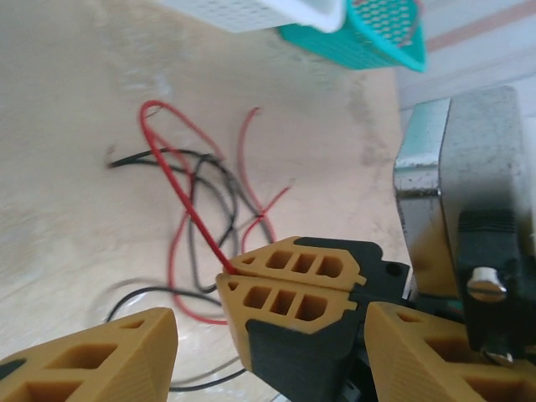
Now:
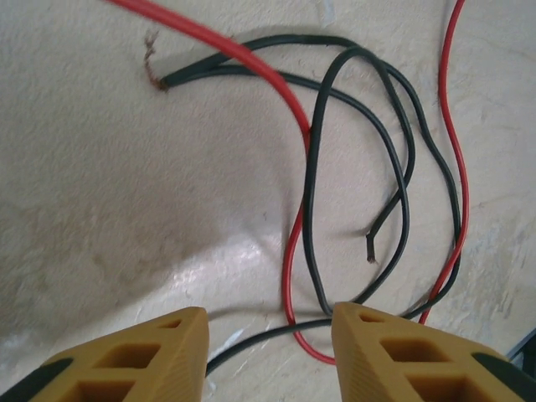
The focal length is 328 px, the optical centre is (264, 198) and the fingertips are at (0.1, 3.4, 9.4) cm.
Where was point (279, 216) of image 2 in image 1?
[167, 230]
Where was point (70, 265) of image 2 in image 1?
[62, 241]
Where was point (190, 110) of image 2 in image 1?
[123, 177]
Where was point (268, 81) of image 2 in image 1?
[162, 168]
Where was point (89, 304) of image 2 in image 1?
[68, 262]
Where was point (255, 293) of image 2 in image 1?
[152, 271]
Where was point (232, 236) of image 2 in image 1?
[141, 238]
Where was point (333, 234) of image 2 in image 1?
[199, 243]
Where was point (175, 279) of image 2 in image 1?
[111, 257]
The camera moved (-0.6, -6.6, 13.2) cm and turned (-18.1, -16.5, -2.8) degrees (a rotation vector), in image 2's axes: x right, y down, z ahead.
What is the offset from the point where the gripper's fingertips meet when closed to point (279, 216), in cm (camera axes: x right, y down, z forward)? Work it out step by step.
Same point in image 1: (167, 230)
Lens distortion: small
With the camera's turn undone = (167, 230) rotated by (18.1, 16.5, 2.8) degrees = (265, 123)
Shift in y = 123 - 216 = -93 px
Pixels from centre = 123 - 198 = -75 px
Depth = (focal length * move down - pixels from centre * move ahead) / shift = (328 * (-6.6) - (-75) * 13.2) / (-93) = (-2164.8 - (-990)) / (-93) = -1174.8 / (-93) = 12.6 cm
Right of the camera = (x - centre x) * depth / focal length = (279 - 264) * 12.6 / 328 = 0.6 cm
Down from the camera = (y - centre y) * depth / focal length = (216 - 198) * 12.6 / 328 = 0.7 cm
Offset = (right, down, depth) - fingertips = (0.6, 0.7, 12.6) - (0.1, 3.4, 9.4) = (0.5, -2.7, 3.2) cm
Is that point where the fingertips would close? no
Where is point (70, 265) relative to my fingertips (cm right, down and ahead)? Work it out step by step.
Same point in image 1: (62, 241)
Lens distortion: small
With the camera's turn undone = (62, 241) rotated by (18.1, 16.5, 2.8) degrees = (175, 130)
Shift in y = 130 - 265 = -135 px
Pixels from centre = 130 - 198 = -68 px
Depth = (focal length * move down - pixels from centre * move ahead) / shift = (328 * (-6.6) - (-68) * 13.2) / (-135) = (-2164.8 - (-897.6)) / (-135) = -1267.2 / (-135) = 9.4 cm
Right of the camera = (x - centre x) * depth / focal length = (70 - 264) * 9.4 / 328 = -5.6 cm
Down from the camera = (y - centre y) * depth / focal length = (265 - 198) * 9.4 / 328 = 1.9 cm
Offset = (right, down, depth) - fingertips = (-5.6, 1.9, 9.4) - (0.1, 3.4, 9.4) = (-5.7, -1.5, 0.0) cm
Is that point where the fingertips would close? no
